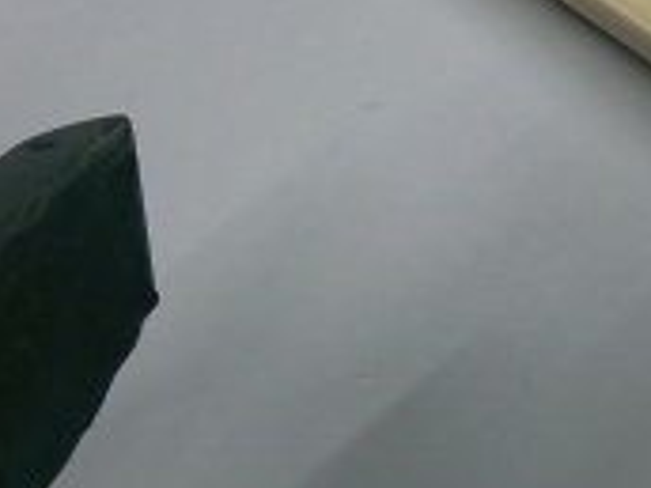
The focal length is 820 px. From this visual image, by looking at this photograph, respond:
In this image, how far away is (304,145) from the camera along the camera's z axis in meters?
0.156

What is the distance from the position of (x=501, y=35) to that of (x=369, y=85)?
0.091 feet

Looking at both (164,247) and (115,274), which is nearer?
(115,274)

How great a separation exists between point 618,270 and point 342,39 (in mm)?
74

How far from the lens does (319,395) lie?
0.133m

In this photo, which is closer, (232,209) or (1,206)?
(1,206)

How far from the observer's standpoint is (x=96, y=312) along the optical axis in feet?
0.295

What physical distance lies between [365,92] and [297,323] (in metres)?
0.048

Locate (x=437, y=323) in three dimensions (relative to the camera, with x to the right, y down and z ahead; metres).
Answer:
(0.018, 0.013, 0.133)

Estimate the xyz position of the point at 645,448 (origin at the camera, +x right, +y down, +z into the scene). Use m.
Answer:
(0.046, 0.029, 0.115)

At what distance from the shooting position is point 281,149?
6.19 inches

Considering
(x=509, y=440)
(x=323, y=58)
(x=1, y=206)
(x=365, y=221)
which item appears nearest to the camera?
(x=1, y=206)

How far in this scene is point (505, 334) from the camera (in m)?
0.128

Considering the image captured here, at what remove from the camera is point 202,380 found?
0.140m

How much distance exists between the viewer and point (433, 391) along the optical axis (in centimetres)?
12.8

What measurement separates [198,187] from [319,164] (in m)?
0.023

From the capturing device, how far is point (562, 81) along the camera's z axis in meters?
0.147

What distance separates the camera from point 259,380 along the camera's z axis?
13.7cm

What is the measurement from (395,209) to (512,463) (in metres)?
0.048

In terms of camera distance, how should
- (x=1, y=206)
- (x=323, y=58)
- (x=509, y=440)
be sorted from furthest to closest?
(x=323, y=58) > (x=509, y=440) > (x=1, y=206)

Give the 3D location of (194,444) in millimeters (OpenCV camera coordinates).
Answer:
(-20, 31, 135)

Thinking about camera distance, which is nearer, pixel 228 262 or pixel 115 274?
pixel 115 274

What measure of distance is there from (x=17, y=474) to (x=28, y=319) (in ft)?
0.044
